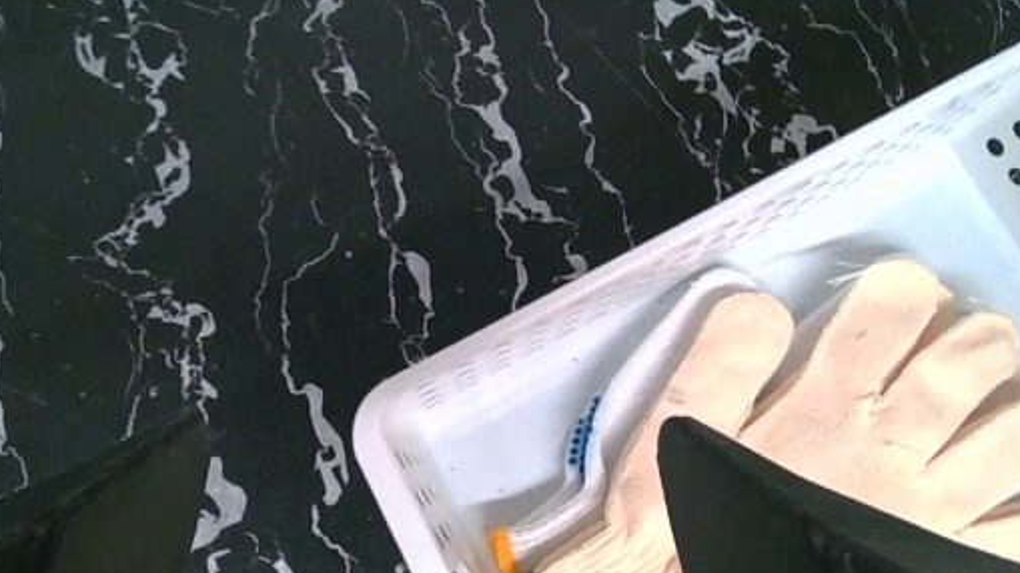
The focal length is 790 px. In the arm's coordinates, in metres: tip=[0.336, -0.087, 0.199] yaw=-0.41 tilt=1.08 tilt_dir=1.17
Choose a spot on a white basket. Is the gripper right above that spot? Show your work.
White basket: pixel (968, 179)
Spot straight below the gripper: (449, 473)
Error right in the image ≈ 0.222 m
Error up in the image ≈ 0.122 m
Image right, in the arm's axes = (cos(yaw), sin(yaw)) = (cos(-0.41), sin(-0.41)) = (0.917, -0.399)
Image up, in the arm's axes = (-sin(yaw), cos(yaw)) = (0.399, 0.917)
Move = error right × image right + error up × image up = 0.222 × (0.917, -0.399) + 0.122 × (0.399, 0.917) = (0.252, 0.023) m
Target = tip + move = (0.336, -0.087) + (0.252, 0.023) = (0.588, -0.064) m
Distance to move = √(0.252² + 0.023²) = 0.253 m
Lined up (within 0.02 m)? 0.253 ≥ 0.02, so no
